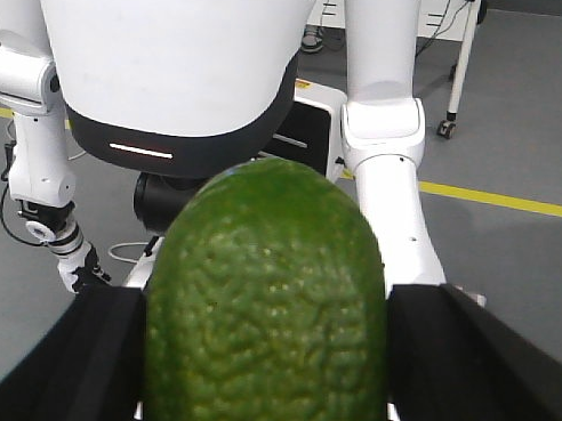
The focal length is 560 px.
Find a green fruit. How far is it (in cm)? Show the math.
Location: (265, 332)
Edges: (147, 312), (385, 312)
Size in the image = 385 - 147 = 238 px
Actual size: about 4.4 cm
Depth = focal length * actual size / size in the image = 560 * 4.4 / 238 = 10.4 cm
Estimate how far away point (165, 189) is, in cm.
79.2
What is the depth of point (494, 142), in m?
2.18
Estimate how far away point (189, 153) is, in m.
0.63
